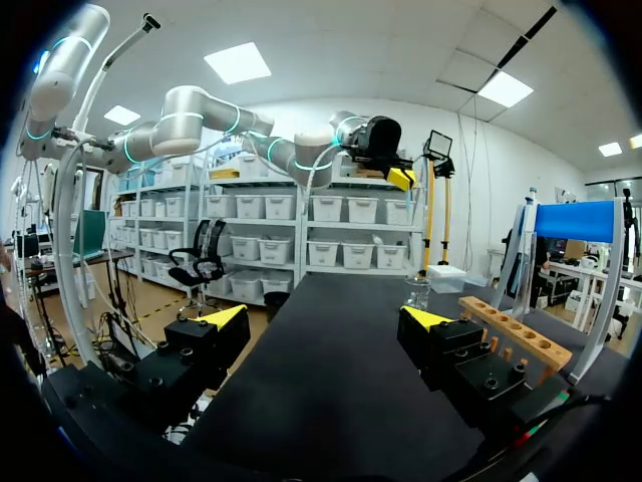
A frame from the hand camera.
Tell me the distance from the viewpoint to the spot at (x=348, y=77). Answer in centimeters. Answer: About 194.9cm.
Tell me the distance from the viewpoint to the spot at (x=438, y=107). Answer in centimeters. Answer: About 224.5cm.
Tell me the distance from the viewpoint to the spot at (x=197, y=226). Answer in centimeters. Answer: About 226.8cm.
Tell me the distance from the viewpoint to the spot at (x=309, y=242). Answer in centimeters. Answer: About 194.2cm.
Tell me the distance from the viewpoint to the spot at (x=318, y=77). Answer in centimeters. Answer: About 197.8cm.
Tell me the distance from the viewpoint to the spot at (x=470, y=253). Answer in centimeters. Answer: About 227.9cm.
